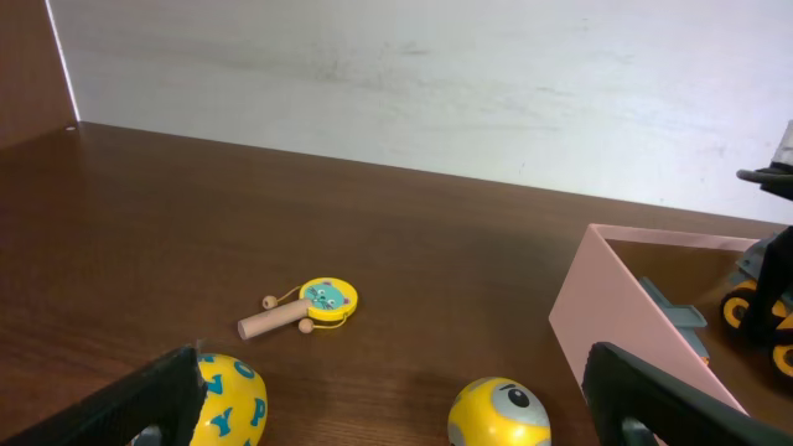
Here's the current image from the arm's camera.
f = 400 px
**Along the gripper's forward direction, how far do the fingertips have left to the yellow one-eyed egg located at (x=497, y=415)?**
around 3.1 inches

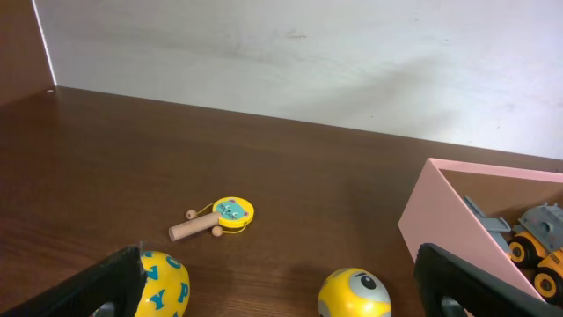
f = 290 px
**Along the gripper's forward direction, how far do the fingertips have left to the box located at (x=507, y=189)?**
around 8.4 inches

